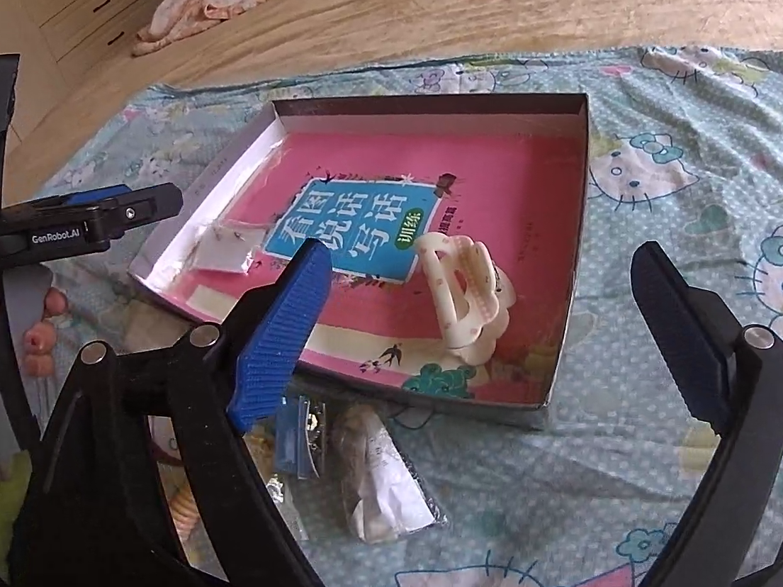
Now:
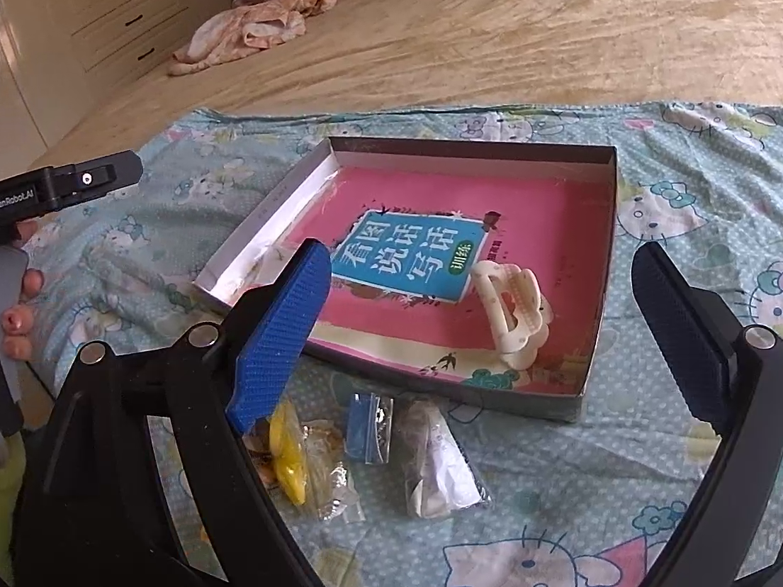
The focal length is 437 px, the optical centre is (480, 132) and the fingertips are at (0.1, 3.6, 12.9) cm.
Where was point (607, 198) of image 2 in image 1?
[578, 154]
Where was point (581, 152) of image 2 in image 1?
[548, 101]
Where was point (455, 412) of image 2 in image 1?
[402, 417]
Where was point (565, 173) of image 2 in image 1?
[531, 127]
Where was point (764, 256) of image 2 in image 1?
[767, 219]
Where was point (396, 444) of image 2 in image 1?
[333, 456]
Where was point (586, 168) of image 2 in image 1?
[554, 120]
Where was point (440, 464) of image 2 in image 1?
[381, 483]
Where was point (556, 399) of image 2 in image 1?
[514, 409]
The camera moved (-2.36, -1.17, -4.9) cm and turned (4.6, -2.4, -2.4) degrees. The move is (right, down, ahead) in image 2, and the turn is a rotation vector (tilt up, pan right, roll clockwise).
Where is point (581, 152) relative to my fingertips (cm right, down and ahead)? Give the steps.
In image 1: (548, 101)
Lens distortion: too large to triangulate
Estimated depth ≈ 37.2 cm
Right of the camera = (x − centre x) × depth ÷ focal length = (581 − 480) × 37.2 ÷ 437 = 8.6 cm
Down from the camera = (y − centre y) × depth ÷ focal length = (152 − 132) × 37.2 ÷ 437 = 1.7 cm
From the fingertips = (right, down, depth) − fingertips = (8.6, 1.7, 37.2) − (0.1, 3.6, 12.9) = (8.5, -1.9, 24.3) cm
Between the fingers? no
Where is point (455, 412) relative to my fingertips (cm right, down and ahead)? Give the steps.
In image 1: (402, 417)
Lens distortion: too large to triangulate
Estimated depth ≈ 22.2 cm
Right of the camera ≈ -1.5 cm
Down from the camera ≈ 16.8 cm
From the fingertips = (right, down, depth) − fingertips = (-1.5, 16.8, 22.2) − (0.1, 3.6, 12.9) = (-1.6, 13.2, 9.3) cm
Between the fingers? no
